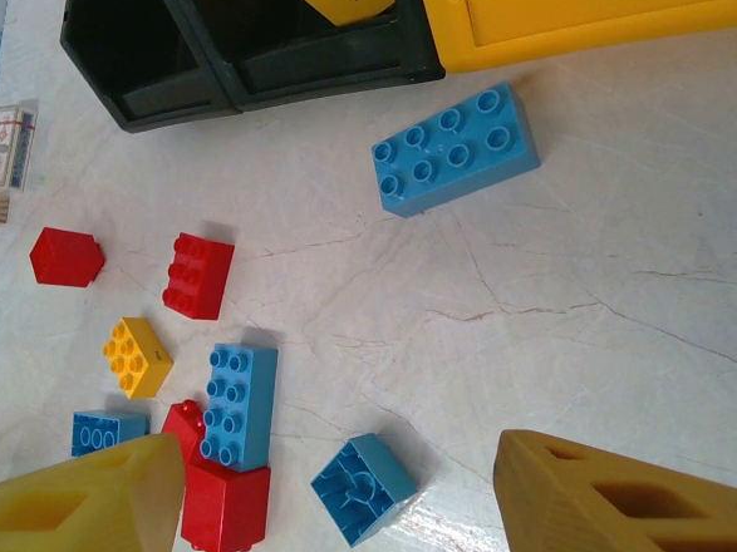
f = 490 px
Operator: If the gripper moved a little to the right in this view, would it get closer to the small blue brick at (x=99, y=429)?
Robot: no
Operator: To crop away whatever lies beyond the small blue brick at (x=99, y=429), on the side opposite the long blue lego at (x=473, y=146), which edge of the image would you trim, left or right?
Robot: left
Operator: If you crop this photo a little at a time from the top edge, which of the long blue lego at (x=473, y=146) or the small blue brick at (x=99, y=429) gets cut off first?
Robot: the long blue lego
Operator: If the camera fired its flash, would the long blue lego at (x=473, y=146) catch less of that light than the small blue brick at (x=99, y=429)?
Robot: no
